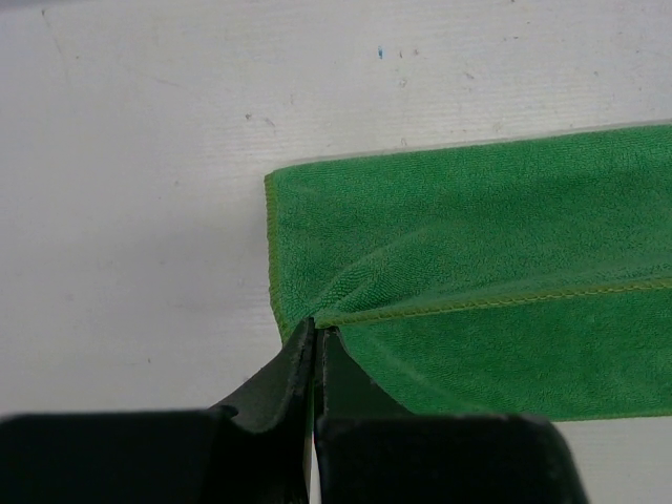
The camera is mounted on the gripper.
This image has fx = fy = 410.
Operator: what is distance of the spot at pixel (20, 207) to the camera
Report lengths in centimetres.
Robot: 24.0cm
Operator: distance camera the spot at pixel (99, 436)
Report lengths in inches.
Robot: 1.3in
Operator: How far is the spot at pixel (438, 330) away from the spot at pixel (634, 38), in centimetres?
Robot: 17.9cm
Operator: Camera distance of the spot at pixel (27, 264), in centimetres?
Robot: 24.6cm
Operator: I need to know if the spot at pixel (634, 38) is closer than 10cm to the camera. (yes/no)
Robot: no
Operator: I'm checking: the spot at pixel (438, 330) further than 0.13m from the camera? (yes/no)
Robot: yes
